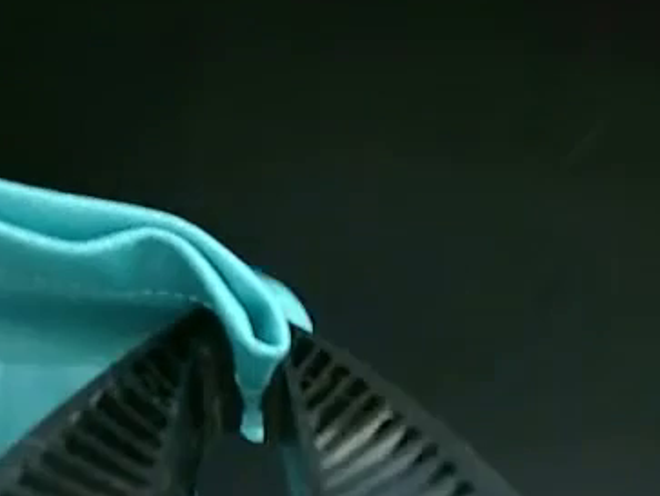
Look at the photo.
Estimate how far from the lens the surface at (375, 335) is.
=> Roughly 28.8 cm from the viewpoint.
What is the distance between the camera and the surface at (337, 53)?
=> About 30.1 cm from the camera.
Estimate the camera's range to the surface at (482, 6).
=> Its depth is about 32.7 cm.
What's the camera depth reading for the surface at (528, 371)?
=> Somewhere near 30.5 cm.
